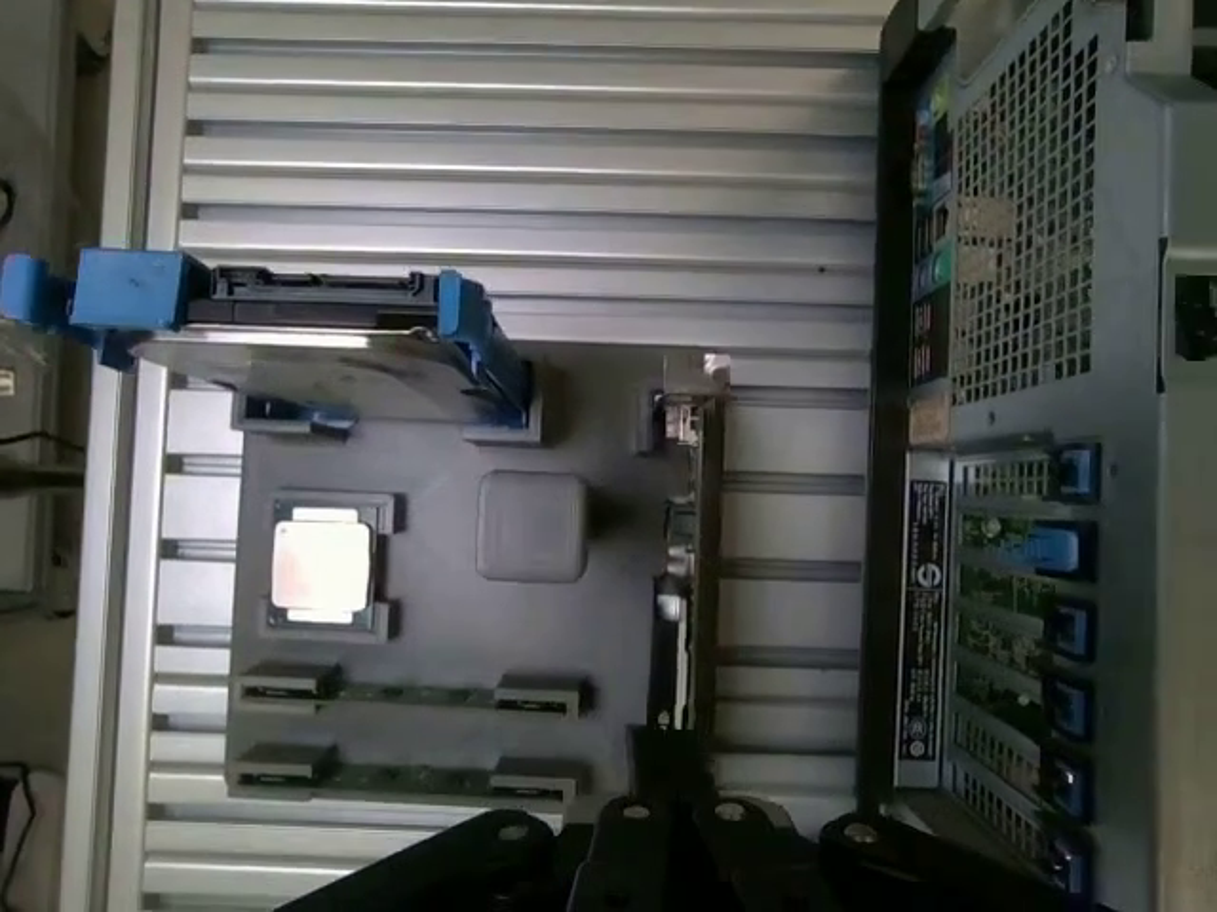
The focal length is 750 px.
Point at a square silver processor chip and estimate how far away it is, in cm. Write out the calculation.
Pixel: (324, 550)
Opposite edges: (319, 621), (324, 511)
Size in the image = √((324 - 319)² + (621 - 511)²) = 110 px
True size ≈ 4.8 cm
Distance from the camera = focal length × true size / size in the image = 750 × 4.8 / 110 = 32.7 cm
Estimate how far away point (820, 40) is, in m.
0.347
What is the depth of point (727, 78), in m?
0.348
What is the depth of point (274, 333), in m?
0.191
